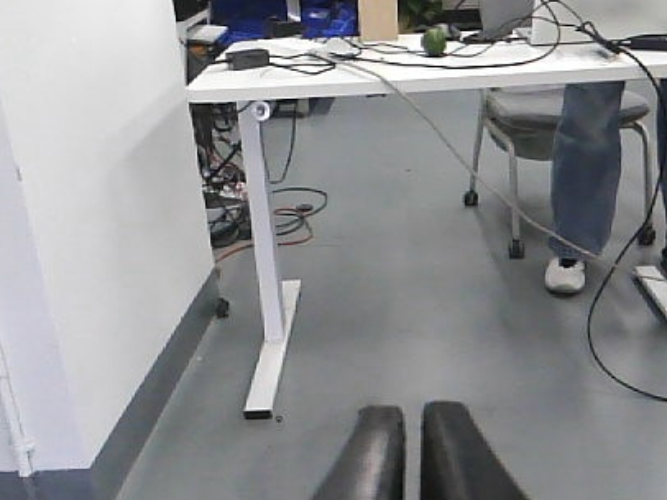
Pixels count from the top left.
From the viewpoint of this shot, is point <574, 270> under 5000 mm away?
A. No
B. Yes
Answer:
B
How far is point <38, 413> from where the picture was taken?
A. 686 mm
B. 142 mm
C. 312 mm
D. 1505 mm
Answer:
D
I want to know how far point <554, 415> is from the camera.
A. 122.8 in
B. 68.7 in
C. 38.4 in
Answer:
B
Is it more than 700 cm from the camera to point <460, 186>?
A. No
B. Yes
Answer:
A
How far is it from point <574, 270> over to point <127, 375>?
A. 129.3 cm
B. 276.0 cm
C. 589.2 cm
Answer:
A
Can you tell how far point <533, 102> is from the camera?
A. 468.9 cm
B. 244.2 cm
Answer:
B
